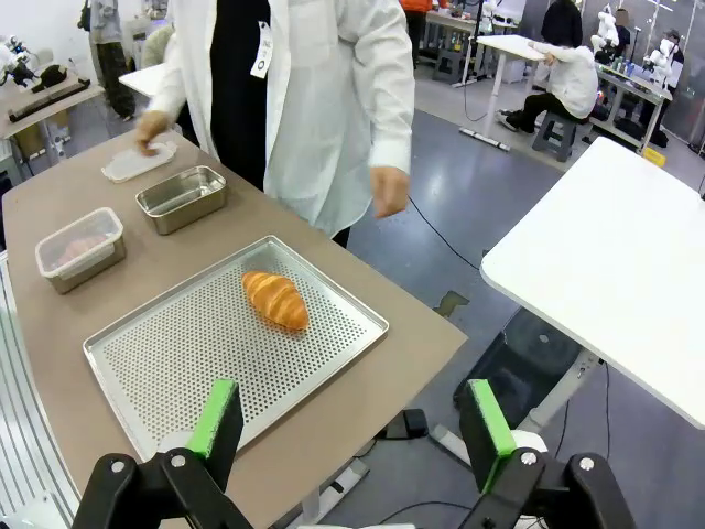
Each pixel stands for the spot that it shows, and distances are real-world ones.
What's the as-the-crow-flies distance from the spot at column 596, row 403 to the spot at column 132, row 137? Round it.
Approx. 81 in.

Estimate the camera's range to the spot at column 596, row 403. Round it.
Approx. 56 in.

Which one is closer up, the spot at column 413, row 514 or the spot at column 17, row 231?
The spot at column 17, row 231.

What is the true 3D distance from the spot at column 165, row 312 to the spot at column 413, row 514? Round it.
Approx. 44 in.

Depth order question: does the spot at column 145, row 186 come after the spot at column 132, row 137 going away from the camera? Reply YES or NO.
NO.

